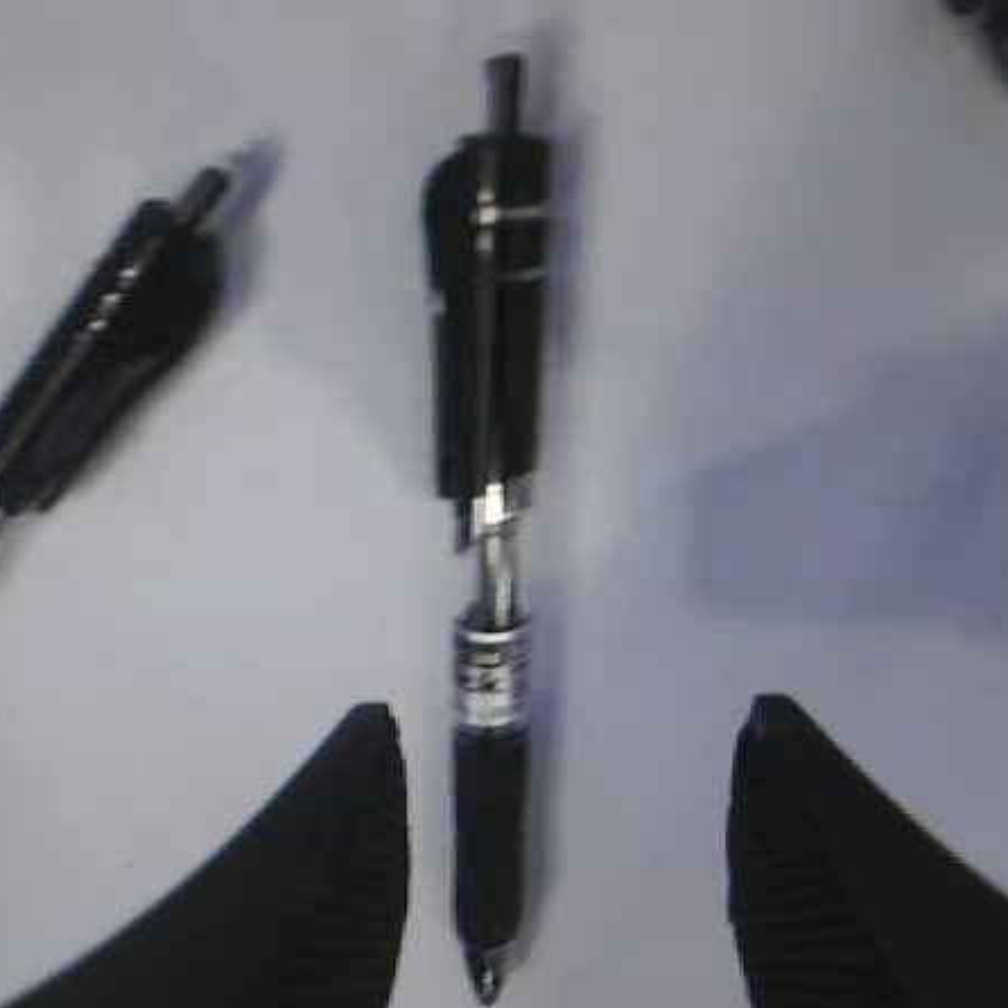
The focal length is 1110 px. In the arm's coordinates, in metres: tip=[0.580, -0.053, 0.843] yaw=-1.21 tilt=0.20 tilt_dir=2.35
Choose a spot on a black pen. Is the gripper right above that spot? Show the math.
Black pen: pixel (489, 679)
Spot straight below the gripper: (608, 534)
Offset right in the picture ≈ -0.015 m
Offset up in the picture ≈ -0.020 m
Picture right, in the arm's axes = (cos(yaw), sin(yaw)) = (cos(-1.21), sin(-1.21)) = (0.353, -0.936)
Picture up, in the arm's axes = (-sin(yaw), cos(yaw)) = (0.936, 0.353)
Move = offset right × picture right + offset up × picture up = -0.015 × (0.353, -0.936) + (-0.020) × (0.936, 0.353) = (-0.024, 0.007) m
Goal = tip + move = (0.580, -0.053) + (-0.024, 0.007) = (0.556, -0.046) m
Length of the move = √((-0.024)² + 0.007²) = 0.025 m
Lined up (within 0.02 m)? 0.025 ≥ 0.02, so no
